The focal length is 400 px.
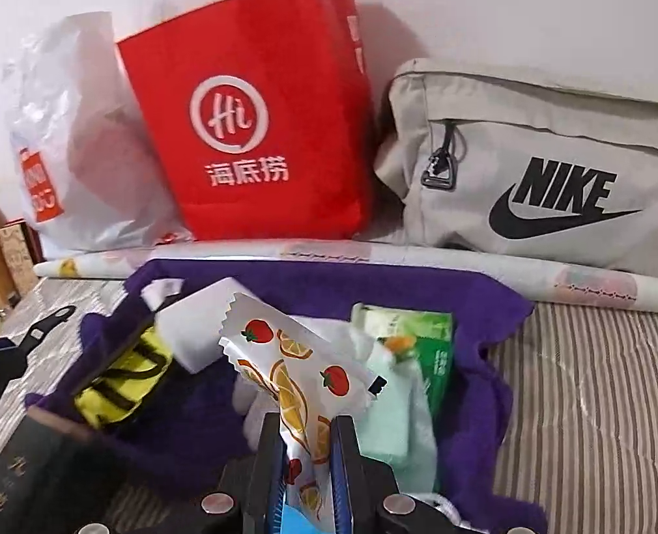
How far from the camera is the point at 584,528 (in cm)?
16.8

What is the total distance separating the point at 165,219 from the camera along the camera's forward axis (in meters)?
0.49

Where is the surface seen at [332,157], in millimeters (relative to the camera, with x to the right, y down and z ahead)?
(4, -106, 377)

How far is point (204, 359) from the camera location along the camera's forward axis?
28.5cm

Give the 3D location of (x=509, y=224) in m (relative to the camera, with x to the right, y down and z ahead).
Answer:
(0.157, -0.040, 0.325)

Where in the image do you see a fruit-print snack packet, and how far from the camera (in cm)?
[294,363], 12.9 cm

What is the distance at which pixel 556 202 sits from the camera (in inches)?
11.84

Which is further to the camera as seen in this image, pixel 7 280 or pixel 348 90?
pixel 7 280

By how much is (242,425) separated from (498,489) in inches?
7.11

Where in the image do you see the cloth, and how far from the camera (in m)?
[483, 298], 0.290 m

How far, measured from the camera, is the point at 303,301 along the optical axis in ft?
1.16

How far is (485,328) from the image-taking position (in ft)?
0.87

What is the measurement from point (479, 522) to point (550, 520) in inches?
2.97

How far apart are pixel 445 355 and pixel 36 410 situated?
0.31 meters

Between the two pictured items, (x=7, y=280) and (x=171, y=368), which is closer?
(x=171, y=368)

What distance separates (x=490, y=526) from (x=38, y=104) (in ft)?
1.90

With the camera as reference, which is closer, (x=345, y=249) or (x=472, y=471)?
(x=472, y=471)

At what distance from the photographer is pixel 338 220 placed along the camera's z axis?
41.9cm

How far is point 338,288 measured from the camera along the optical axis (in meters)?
0.34
